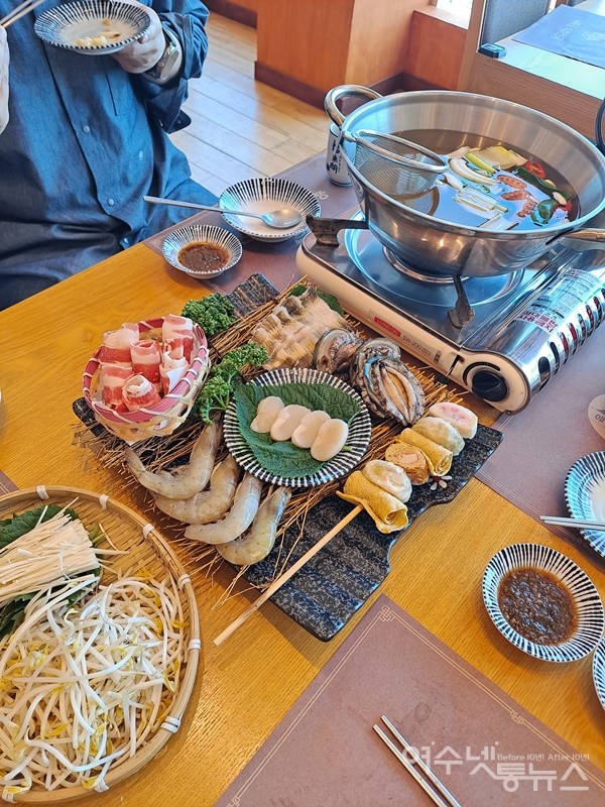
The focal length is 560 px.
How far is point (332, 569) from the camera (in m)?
0.597
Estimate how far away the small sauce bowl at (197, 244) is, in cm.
76.9
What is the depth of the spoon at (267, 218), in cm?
80.7
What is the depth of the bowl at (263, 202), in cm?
83.8
